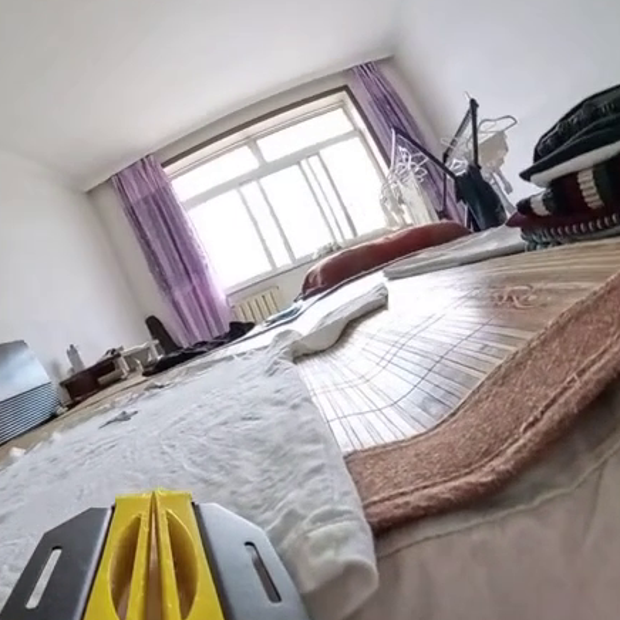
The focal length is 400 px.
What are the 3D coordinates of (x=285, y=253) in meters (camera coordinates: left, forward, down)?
(0.257, 4.652, -0.625)

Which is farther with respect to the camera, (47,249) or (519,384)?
(47,249)

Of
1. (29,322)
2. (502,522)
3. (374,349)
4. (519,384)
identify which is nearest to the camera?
(502,522)

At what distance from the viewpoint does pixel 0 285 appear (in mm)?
2204

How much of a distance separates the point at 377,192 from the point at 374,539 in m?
4.773

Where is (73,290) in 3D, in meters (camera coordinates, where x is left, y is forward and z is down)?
(1.966, 3.095, -0.272)

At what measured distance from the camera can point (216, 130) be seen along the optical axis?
444.9 cm

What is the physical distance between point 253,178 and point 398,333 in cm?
449.0

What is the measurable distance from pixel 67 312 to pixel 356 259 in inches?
92.74

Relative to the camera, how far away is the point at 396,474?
7.23 inches

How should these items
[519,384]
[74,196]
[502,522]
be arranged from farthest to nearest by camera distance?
[74,196]
[519,384]
[502,522]

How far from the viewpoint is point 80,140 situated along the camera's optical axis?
343.0cm

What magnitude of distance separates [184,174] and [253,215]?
0.931 m

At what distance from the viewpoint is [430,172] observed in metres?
3.700

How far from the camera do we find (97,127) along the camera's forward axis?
340.6cm

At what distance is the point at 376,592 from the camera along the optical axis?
125 mm

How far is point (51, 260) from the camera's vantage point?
9.727ft

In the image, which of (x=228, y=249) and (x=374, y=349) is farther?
(x=228, y=249)

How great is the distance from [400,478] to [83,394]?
2.722 meters

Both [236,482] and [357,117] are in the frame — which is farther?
[357,117]

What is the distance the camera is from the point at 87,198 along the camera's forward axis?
4176 millimetres

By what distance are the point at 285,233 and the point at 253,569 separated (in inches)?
184.01

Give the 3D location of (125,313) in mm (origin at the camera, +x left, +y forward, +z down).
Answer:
(1843, 3874, -34)
